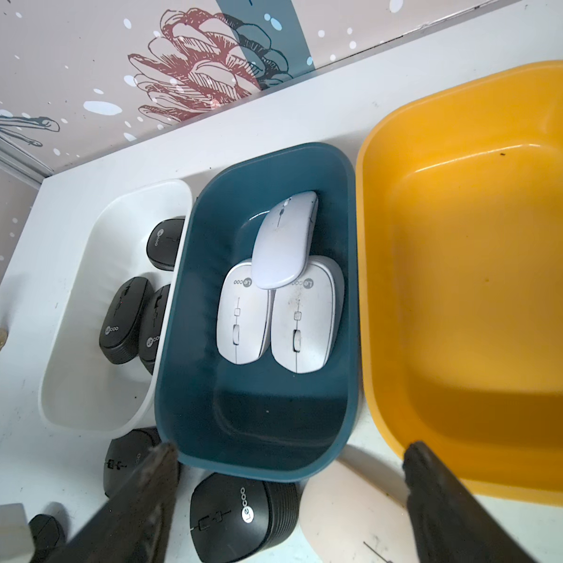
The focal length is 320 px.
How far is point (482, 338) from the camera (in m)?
0.229
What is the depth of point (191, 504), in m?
0.262
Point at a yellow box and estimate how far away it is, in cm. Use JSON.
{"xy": [525, 292], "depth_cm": 22.7}
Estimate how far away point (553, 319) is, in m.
0.215
